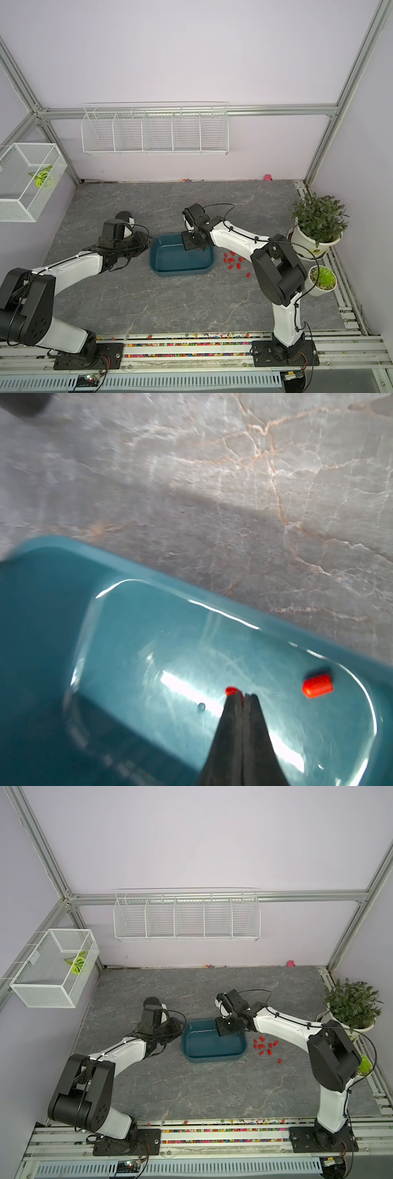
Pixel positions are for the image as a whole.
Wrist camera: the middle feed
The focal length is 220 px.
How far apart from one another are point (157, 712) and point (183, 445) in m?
0.185

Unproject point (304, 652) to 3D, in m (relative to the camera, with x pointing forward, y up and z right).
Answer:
(0.132, -0.037, 0.070)

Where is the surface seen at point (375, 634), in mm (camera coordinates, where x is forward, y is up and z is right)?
(118, -26, 110)

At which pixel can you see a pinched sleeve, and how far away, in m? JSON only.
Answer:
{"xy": [232, 695], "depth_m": 0.088}

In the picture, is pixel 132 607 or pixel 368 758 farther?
pixel 132 607

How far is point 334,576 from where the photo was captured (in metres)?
0.127

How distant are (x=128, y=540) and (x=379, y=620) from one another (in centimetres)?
18.4

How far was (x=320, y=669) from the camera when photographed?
0.128 m

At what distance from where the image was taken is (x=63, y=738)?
18.8 centimetres

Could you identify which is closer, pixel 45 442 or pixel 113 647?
pixel 113 647

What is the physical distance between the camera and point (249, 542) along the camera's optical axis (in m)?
0.148

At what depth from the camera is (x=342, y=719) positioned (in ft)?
0.405

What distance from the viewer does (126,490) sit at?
0.611 feet

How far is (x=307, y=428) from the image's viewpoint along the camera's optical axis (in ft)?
0.432

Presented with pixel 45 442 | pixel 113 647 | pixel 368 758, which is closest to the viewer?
pixel 368 758

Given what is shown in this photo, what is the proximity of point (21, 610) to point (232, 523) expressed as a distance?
0.454ft

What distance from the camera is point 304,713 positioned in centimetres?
13.3

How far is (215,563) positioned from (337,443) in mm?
107
